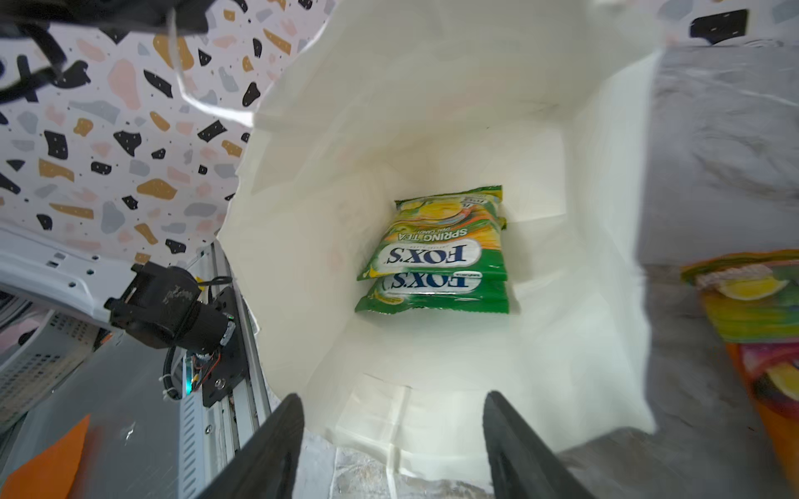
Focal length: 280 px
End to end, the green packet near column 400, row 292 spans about 5.0 inches.
